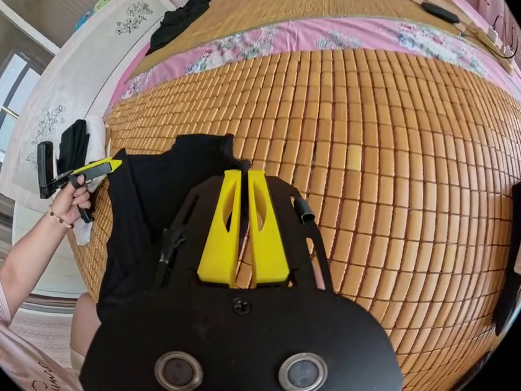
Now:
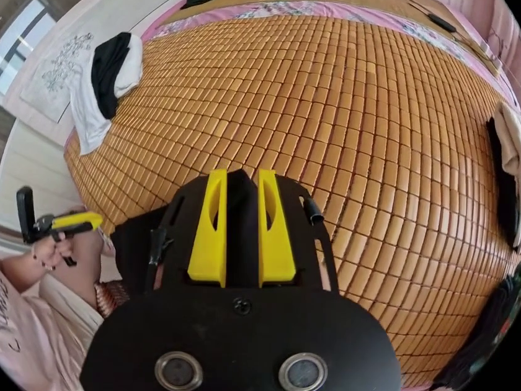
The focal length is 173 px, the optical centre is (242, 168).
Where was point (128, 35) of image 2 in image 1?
[83, 122]
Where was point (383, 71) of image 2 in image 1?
[375, 157]
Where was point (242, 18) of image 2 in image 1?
[193, 72]
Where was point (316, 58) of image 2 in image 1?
[272, 150]
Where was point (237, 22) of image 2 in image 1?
[188, 80]
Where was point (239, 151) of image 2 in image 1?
hidden
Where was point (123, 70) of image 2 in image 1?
[88, 162]
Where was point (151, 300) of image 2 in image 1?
on the gripper
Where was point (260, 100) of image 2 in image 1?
hidden
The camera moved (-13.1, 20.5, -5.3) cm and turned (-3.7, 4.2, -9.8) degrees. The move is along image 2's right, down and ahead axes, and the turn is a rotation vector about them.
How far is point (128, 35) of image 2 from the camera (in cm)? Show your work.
Same point in image 1: (83, 122)
Lens distortion: too large to triangulate
Depth by eye: about 44.2 cm
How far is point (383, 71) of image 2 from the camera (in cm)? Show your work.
Same point in image 1: (375, 157)
Lens distortion: too large to triangulate
Depth by eye: about 25.3 cm
